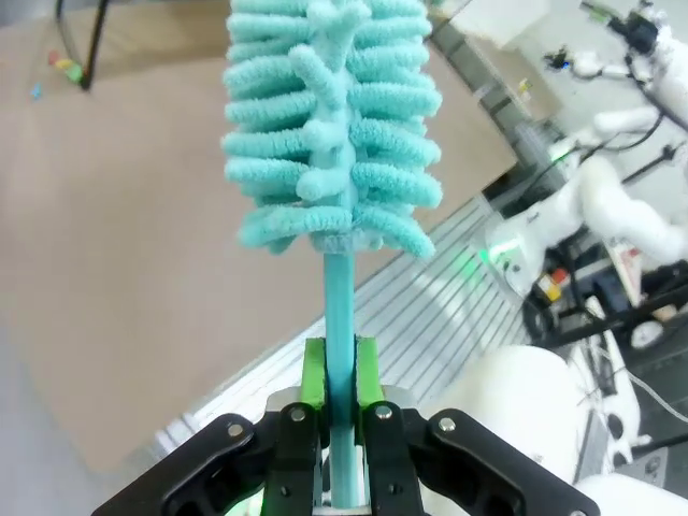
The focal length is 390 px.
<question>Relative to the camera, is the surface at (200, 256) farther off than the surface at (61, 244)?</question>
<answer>Yes</answer>
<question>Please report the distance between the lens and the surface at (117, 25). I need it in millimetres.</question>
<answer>447</answer>
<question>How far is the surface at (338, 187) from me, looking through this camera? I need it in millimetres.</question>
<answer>105</answer>
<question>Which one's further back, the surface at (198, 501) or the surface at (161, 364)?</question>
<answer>surface at (161, 364)</answer>
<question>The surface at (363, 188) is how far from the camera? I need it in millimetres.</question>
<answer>112</answer>
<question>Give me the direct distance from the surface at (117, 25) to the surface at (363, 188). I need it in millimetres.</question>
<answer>628</answer>
